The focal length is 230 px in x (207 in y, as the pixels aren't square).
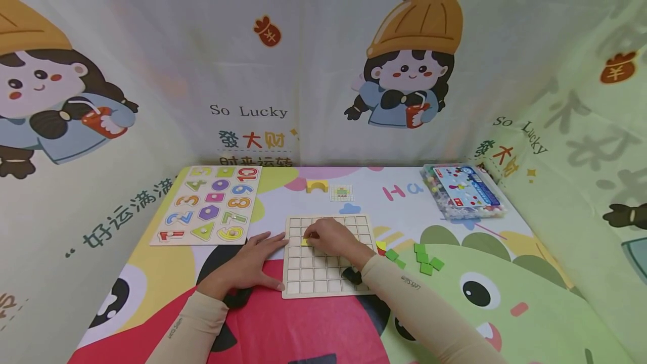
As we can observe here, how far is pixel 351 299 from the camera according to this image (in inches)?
19.19

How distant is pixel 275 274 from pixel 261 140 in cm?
44.5

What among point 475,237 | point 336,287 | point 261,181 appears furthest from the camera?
point 261,181

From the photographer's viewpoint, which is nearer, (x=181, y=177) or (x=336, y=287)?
(x=336, y=287)

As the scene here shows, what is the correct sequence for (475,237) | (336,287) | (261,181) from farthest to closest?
(261,181)
(475,237)
(336,287)

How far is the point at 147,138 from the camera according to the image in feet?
2.169

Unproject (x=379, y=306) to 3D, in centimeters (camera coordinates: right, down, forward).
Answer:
(11.4, 28.7, 48.3)

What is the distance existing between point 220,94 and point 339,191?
43.9 cm

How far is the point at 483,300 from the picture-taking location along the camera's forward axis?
0.492m

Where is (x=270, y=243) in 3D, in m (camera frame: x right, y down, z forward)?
(-0.123, 0.157, 0.533)

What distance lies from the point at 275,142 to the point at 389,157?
39.4 cm

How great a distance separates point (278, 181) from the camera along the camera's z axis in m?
0.714

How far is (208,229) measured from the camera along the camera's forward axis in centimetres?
58.0

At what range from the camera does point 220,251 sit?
54.9cm

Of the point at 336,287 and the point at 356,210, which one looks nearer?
the point at 336,287

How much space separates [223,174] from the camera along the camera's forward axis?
0.719 meters

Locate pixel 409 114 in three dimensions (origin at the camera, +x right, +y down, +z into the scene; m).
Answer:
(0.243, -0.213, 0.665)

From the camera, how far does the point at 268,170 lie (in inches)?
29.41

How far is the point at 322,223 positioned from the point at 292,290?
164 mm

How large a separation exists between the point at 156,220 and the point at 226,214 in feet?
0.587

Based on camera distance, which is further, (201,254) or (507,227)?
(507,227)

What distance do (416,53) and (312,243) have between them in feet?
1.794

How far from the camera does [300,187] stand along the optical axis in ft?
2.290
